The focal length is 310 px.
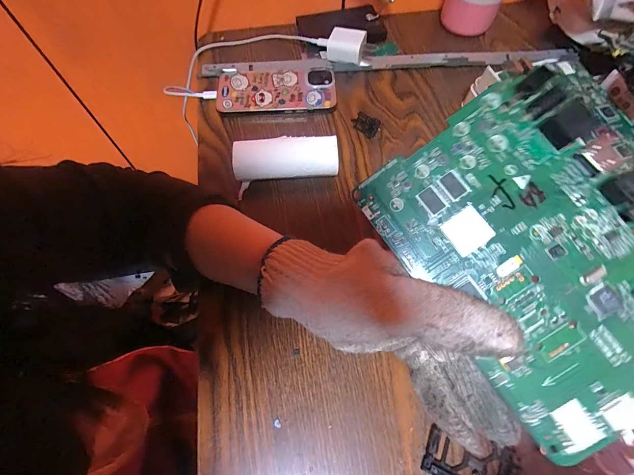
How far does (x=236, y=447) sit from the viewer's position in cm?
22.7

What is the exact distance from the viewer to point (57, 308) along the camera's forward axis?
264mm

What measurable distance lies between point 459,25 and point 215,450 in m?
0.550

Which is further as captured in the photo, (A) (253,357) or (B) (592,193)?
(A) (253,357)

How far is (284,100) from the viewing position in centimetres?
37.0

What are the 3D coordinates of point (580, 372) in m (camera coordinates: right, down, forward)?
(0.123, 0.063, 0.145)

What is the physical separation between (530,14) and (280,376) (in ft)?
1.929

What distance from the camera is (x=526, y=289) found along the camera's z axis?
0.496ft

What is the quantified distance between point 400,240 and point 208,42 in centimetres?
41.2

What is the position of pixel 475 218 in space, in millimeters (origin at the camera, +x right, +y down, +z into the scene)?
(81, -9, 157)

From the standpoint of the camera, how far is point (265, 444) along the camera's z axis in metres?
0.228

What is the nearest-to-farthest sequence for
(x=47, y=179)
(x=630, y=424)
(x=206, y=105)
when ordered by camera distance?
(x=630, y=424), (x=47, y=179), (x=206, y=105)

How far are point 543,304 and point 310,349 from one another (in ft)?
0.554

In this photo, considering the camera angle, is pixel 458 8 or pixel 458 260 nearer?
pixel 458 260

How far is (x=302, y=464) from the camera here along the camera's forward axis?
0.731ft

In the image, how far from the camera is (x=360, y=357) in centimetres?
25.4

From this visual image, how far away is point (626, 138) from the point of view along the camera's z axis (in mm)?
305

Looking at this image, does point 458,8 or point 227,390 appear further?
point 458,8

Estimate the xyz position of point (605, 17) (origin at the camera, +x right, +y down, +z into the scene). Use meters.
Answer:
(0.321, -0.244, 0.344)

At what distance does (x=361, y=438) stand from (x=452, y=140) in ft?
0.701

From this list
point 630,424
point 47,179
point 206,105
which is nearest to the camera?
point 630,424

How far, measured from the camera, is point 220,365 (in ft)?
0.824

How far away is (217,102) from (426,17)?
315 millimetres
